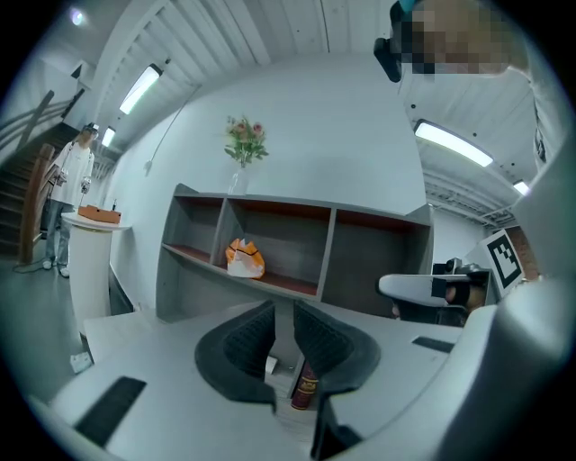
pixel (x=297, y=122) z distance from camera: 544 millimeters
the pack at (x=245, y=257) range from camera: 336 millimeters
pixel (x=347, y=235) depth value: 412 millimeters
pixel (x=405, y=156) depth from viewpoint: 402 millimeters
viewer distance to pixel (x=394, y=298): 128 millimeters
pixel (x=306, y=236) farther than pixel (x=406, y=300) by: 331 millimeters
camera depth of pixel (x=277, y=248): 466 millimeters
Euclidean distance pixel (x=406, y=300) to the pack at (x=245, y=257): 330 millimeters
